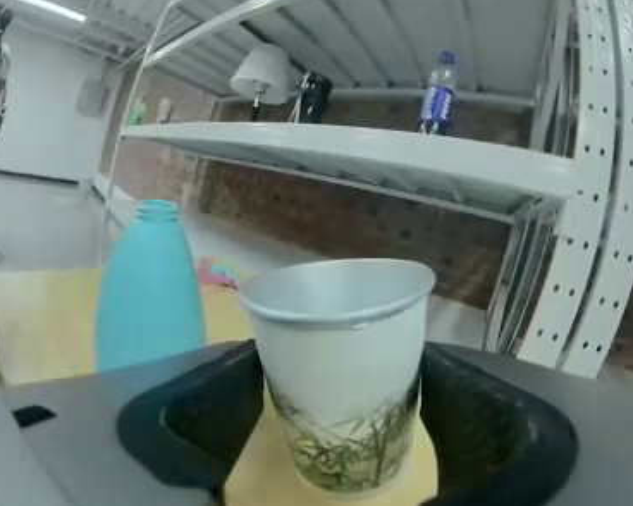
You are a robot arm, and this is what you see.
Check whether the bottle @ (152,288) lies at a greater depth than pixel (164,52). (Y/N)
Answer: N.
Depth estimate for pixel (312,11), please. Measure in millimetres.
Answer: Around 569 millimetres.
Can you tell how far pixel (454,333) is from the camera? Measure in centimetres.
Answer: Around 61.1 centimetres.
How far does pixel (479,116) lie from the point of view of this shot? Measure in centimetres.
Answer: Around 78.1 centimetres.
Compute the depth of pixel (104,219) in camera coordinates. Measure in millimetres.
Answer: Around 1347 millimetres.
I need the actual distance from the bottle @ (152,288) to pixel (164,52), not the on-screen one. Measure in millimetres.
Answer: Around 1421 millimetres.
